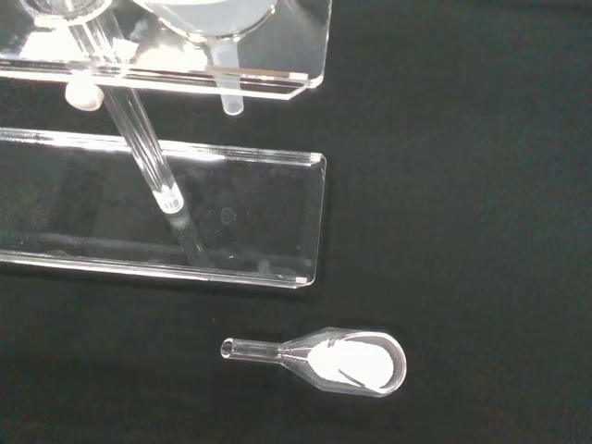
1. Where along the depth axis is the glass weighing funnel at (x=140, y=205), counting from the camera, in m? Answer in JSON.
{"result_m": 0.381}
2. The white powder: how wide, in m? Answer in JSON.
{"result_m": 0.024}
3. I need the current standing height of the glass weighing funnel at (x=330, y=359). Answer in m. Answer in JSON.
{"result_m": 0.020}
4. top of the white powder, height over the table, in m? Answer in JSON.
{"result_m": 0.016}
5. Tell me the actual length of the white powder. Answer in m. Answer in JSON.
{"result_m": 0.049}
